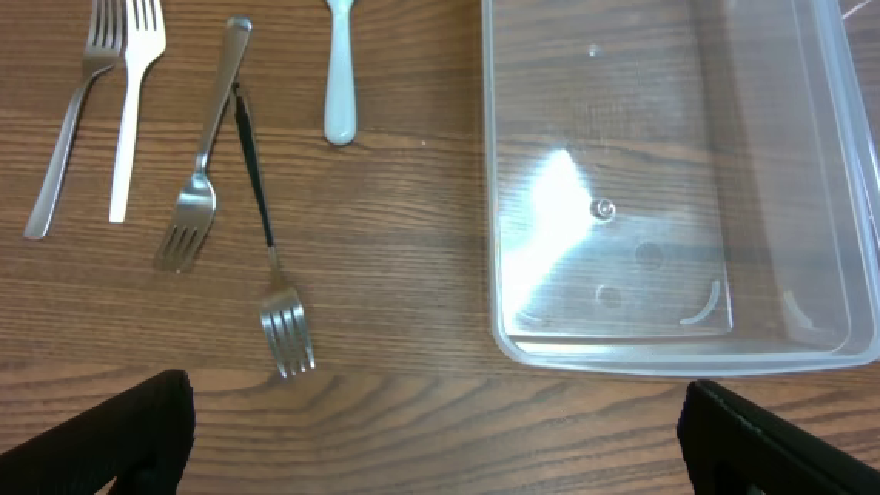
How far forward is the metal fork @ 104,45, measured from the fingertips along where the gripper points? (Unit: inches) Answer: About 11.7 inches
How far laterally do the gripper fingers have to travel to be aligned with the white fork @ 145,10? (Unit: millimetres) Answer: 212 millimetres to the left
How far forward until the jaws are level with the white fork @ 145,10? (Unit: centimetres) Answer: About 31.6 centimetres
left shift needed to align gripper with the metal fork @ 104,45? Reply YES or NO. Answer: YES
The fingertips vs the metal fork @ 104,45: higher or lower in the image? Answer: Lower
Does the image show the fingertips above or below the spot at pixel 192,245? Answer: Below
